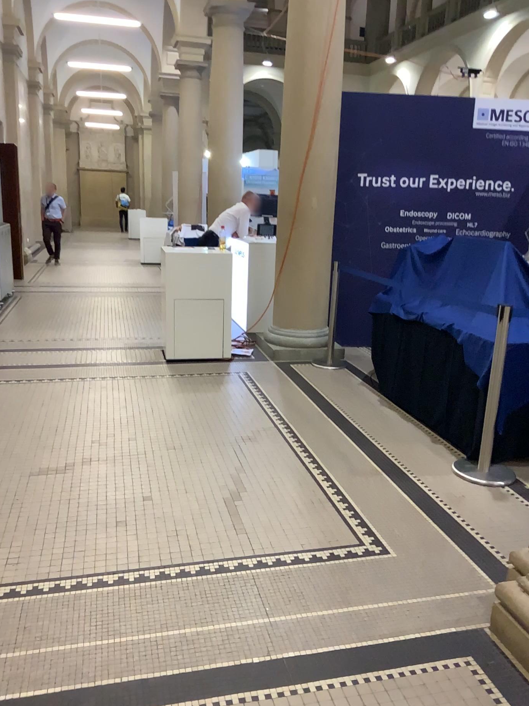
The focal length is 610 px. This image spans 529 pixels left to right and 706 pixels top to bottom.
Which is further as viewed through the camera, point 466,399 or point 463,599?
point 466,399

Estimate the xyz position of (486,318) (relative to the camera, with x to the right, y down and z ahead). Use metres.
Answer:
(1.30, -0.20, 3.60)

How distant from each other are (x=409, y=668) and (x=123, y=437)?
7.37 feet

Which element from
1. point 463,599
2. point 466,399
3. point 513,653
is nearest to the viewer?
point 513,653

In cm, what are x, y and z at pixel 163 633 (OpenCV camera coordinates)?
(-34, 95, 209)

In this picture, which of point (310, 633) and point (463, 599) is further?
point (463, 599)

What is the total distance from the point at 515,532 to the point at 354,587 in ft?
2.95

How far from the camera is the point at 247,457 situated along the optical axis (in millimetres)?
3521

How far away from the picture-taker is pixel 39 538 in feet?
8.67

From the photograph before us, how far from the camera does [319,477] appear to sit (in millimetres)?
3287

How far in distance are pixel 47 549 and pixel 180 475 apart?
34.1 inches

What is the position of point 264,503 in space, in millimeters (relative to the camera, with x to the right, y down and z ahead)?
(0, 735, 3004)

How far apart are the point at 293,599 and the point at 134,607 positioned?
0.58 metres

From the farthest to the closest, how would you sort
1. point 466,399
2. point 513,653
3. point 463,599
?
point 466,399
point 463,599
point 513,653

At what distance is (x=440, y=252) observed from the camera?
445cm

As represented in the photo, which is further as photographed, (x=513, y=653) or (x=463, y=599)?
(x=463, y=599)

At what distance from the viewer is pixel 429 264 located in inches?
179

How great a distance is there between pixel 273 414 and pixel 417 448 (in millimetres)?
1009

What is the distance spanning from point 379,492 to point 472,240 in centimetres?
202

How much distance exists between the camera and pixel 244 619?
2.18 m

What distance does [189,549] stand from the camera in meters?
2.59

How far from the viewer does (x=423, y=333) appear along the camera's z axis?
4.23 m

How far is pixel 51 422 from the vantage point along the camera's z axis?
392cm
